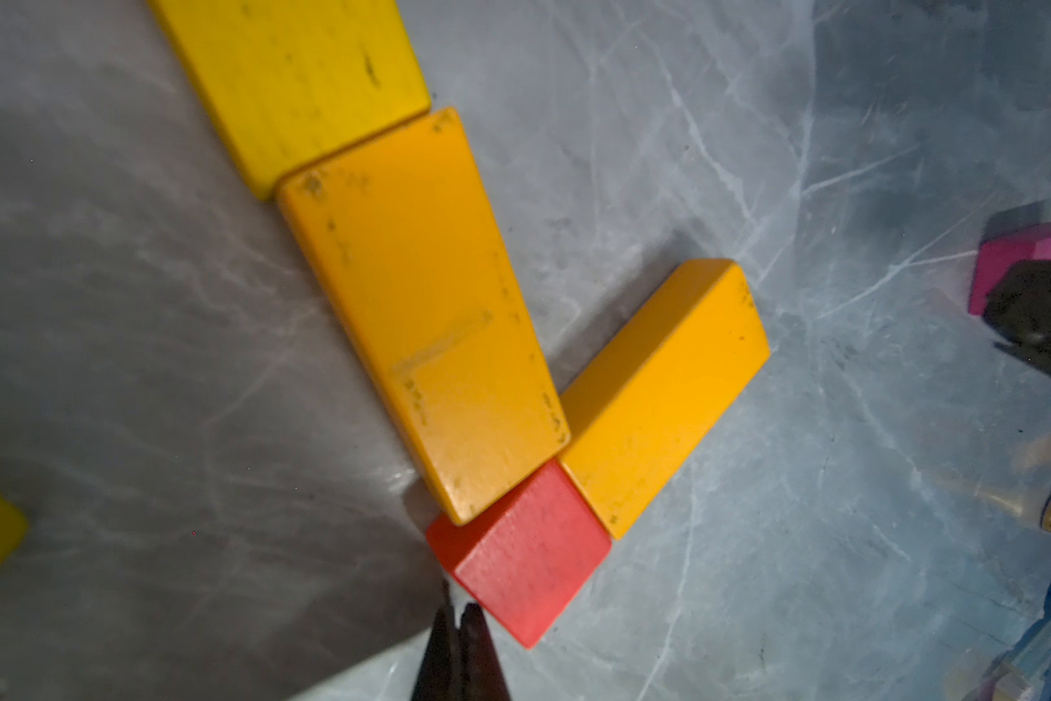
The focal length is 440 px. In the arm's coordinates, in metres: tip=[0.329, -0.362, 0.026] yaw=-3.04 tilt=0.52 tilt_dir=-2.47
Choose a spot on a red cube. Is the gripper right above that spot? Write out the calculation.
Red cube: at (525, 554)
Going straight down, the gripper lands at: (447, 603)
Offset right in the image: about 0.012 m
Offset up in the image: about 0.016 m
Image right, in the arm's axes = (cos(yaw), sin(yaw)) = (cos(-3.04), sin(-3.04)) = (-0.995, -0.101)
Image up, in the arm's axes = (-sin(yaw), cos(yaw)) = (0.101, -0.995)
Move = offset right * image right + offset up * image up = 0.012 * (-0.995, -0.101) + 0.016 * (0.101, -0.995) = (-0.010, -0.017) m
Target = tip + move = (0.329, -0.362) + (-0.010, -0.017) = (0.319, -0.379) m
Length of the move = sqrt((-0.010)^2 + (-0.017)^2) = 0.01972 m
Lined up (within 0.02 m)? 0.01972 < 0.02, so yes
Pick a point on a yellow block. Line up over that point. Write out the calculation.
Yellow block: at (387, 211)
Going straight down, the gripper lands at: (447, 603)
Offset right in the image: about -0.017 m
Offset up in the image: about 0.079 m
Image right, in the arm's axes = (cos(yaw), sin(yaw)) = (cos(-3.04), sin(-3.04)) = (-0.995, -0.101)
Image up, in the arm's axes = (-sin(yaw), cos(yaw)) = (0.101, -0.995)
Move = offset right * image right + offset up * image up = -0.017 * (-0.995, -0.101) + 0.079 * (0.101, -0.995) = (0.025, -0.077) m
Target = tip + move = (0.329, -0.362) + (0.025, -0.077) = (0.354, -0.439) m
Length of the move = sqrt(0.025^2 + (-0.077)^2) = 0.081 m
Lined up already (within 0.02 m)? 0.081 >= 0.02, so no
